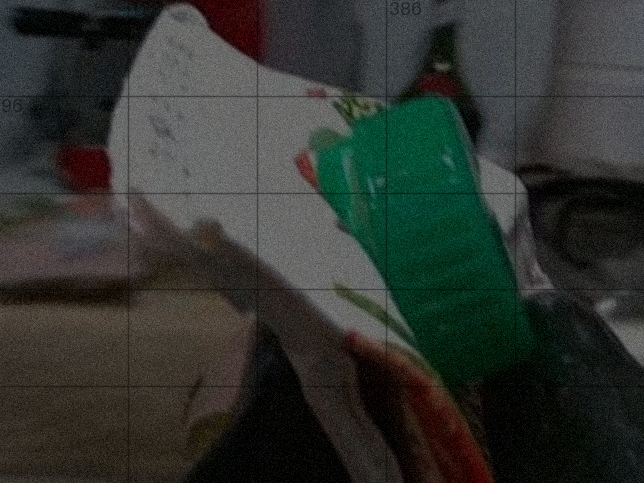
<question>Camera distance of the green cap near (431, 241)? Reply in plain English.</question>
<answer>Looks like 7.1 centimetres.</answer>
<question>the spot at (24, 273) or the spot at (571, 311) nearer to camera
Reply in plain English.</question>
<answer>Going with the spot at (571, 311).</answer>
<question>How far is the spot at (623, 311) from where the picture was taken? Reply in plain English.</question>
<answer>Maybe 47.3 centimetres.</answer>
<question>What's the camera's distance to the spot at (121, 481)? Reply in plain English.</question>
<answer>Somewhere near 44.3 centimetres.</answer>
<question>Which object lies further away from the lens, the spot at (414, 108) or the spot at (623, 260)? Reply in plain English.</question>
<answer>It would be the spot at (623, 260).</answer>
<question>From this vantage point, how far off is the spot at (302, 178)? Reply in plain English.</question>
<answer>7.7 centimetres from the camera.</answer>
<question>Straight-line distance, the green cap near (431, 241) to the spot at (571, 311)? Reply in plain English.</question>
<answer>Around 1.6 centimetres.</answer>
